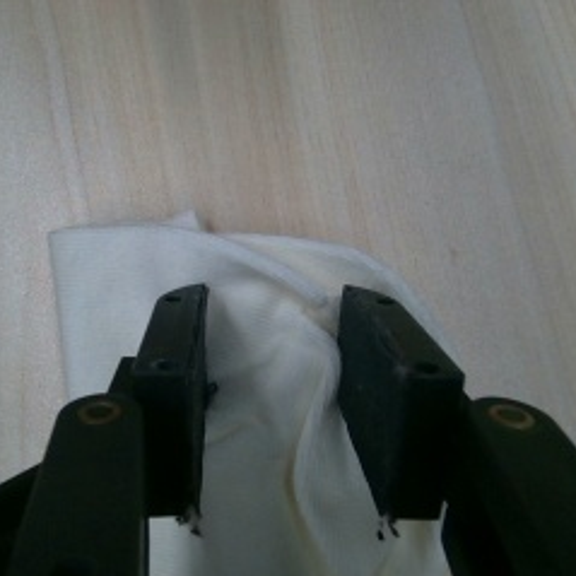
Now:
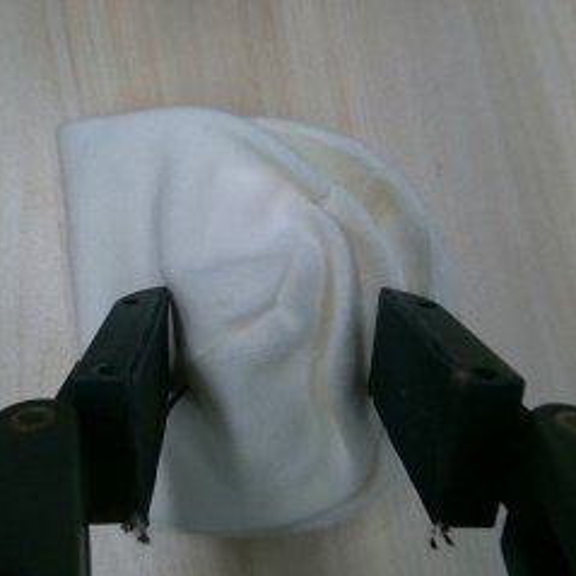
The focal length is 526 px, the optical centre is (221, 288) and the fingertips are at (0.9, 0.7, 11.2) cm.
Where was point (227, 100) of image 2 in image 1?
[235, 183]
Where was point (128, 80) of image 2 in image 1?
[134, 162]
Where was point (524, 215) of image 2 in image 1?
[543, 306]
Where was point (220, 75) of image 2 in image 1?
[227, 158]
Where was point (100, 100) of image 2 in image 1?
[104, 183]
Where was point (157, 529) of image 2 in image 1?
out of view
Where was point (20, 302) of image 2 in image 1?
[22, 394]
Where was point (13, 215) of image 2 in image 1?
[14, 303]
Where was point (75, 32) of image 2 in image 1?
[80, 113]
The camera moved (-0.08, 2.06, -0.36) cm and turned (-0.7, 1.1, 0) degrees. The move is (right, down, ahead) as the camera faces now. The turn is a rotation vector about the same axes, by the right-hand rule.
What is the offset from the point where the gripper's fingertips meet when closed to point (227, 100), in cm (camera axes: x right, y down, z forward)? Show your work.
Match in image 1: (235, 183)
Lens distortion: small
With the camera's turn undone = (235, 183) rotated by (0.7, -1.1, 0) degrees = (225, 176)
Disparity in y = 176 - 100 = 76 px
Pixels from centre = 176 - 288 = -112 px
Depth = (focal length * move down - pixels from centre * move ahead) / disparity = (526 * 2.06 - (-112) * (-0.36)) / 76 = (1083.56 - 40.32) / 76 = 1043.24 / 76 = 13.7 cm
Right of the camera = (x - centre x) * depth / focal length = (227 - 221) * 13.7 / 526 = 0.2 cm
Down from the camera = (y - centre y) * depth / focal length = (100 - 288) * 13.7 / 526 = -4.9 cm
Offset = (right, down, depth) - fingertips = (0.2, -4.9, 13.7) - (0.9, 0.7, 11.2) = (-0.7, -5.6, 2.5) cm
Between the fingers? no
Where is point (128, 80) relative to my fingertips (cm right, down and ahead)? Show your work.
Match in image 1: (134, 162)
Lens distortion: small
With the camera's turn undone = (134, 162) rotated by (0.7, -1.1, 0) degrees = (123, 155)
Disparity in y = 155 - 80 = 75 px
Pixels from centre = 155 - 288 = -133 px
Depth = (focal length * move down - pixels from centre * move ahead) / disparity = (526 * 2.06 - (-133) * (-0.36)) / 75 = (1083.56 - 47.88) / 75 = 1035.68 / 75 = 13.8 cm
Right of the camera = (x - centre x) * depth / focal length = (128 - 221) * 13.8 / 526 = -2.4 cm
Down from the camera = (y - centre y) * depth / focal length = (80 - 288) * 13.8 / 526 = -5.5 cm
Offset = (right, down, depth) - fingertips = (-2.4, -5.5, 13.8) - (0.9, 0.7, 11.2) = (-3.3, -6.2, 2.6) cm
Between the fingers? no
